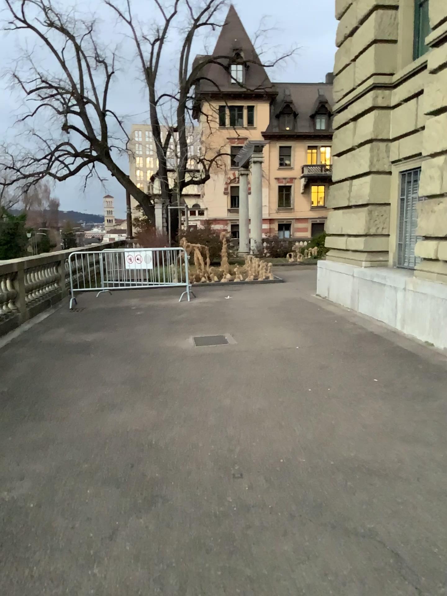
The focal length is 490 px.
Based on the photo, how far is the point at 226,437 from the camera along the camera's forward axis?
3.47 metres

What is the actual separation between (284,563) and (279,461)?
0.94 metres

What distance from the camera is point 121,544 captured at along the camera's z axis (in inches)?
92.5

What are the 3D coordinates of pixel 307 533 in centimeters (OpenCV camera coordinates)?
(41, 117, 238)

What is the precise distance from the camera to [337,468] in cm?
299

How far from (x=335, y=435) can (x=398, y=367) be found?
5.58 feet

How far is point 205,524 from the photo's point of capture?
8.16 feet

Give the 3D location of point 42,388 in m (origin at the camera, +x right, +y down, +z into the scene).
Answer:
(-1.72, 0.93, 4.70)

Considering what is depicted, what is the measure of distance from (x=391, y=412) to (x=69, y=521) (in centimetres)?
244

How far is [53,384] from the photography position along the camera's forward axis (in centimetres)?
482

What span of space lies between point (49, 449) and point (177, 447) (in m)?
0.89

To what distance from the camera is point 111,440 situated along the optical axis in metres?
3.50

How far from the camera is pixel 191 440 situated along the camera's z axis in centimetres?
345

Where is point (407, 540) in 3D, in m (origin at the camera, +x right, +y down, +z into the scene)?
(0.86, 1.16, 2.30)

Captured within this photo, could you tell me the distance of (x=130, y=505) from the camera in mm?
2676

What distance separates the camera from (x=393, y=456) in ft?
10.2
